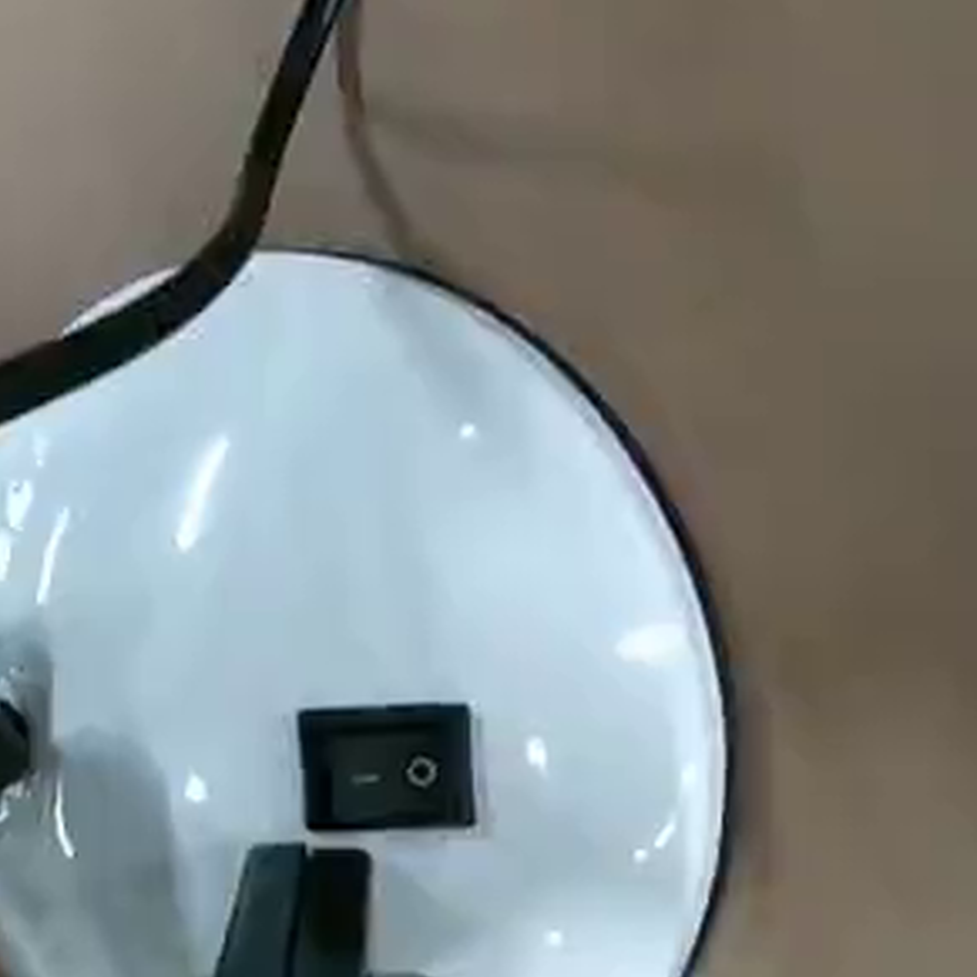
Input: Judging by the image, how wide do you think the small black switch at (381, 763) is?
Output: About 0.017 meters.
Input: For this image, determine the depth of the small black switch at (381, 763).
Output: About 0.178 meters.
